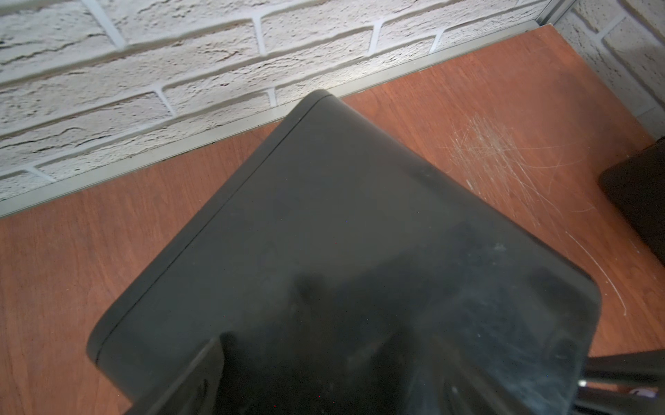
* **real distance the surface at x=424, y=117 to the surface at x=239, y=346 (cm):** 39
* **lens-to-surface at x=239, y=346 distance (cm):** 11
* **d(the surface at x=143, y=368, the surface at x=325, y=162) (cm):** 12
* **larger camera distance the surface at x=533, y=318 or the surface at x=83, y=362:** surface at x=83, y=362
